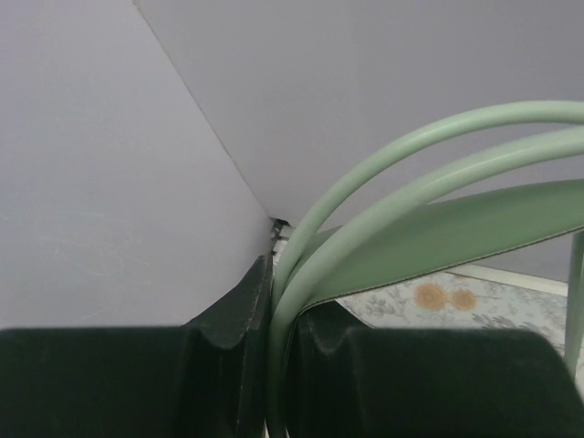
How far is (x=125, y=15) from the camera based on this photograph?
1.050ft

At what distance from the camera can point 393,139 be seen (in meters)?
0.362

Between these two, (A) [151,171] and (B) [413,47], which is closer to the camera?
(B) [413,47]

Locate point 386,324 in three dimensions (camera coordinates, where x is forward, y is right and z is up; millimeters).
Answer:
(474, 135, -135)

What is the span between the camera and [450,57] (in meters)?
0.272

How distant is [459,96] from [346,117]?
4.16 inches

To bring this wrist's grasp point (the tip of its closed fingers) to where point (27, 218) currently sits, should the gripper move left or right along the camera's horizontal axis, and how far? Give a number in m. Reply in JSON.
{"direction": "left", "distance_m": 0.199}

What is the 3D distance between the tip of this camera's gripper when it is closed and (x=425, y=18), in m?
0.220

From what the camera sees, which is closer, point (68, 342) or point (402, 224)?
point (68, 342)

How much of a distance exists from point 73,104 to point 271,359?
0.969ft

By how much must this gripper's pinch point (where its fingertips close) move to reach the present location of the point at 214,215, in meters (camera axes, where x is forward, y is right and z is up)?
(0.338, -0.094, 0.027)

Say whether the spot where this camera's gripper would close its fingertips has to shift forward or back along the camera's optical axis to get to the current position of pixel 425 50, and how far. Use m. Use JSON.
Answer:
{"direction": "forward", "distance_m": 0.124}

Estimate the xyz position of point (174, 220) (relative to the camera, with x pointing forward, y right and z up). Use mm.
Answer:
(421, -129, 2)

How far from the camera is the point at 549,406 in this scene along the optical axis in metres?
0.029

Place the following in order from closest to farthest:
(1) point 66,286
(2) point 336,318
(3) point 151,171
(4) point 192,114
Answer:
(2) point 336,318 < (1) point 66,286 < (3) point 151,171 < (4) point 192,114

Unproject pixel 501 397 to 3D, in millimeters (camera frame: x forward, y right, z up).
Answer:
(30, 18, -15)

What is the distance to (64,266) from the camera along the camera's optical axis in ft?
1.012

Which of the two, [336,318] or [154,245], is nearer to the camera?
[336,318]

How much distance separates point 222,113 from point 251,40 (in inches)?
4.54

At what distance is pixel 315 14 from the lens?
0.919 feet

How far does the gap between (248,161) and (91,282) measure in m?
0.248

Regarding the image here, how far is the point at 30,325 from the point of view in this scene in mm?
289

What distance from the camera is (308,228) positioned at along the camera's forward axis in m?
0.105

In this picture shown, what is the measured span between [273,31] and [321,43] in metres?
0.044

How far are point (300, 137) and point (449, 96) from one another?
16.5 cm

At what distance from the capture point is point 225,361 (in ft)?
0.146

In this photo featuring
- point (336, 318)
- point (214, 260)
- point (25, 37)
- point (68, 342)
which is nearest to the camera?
point (68, 342)
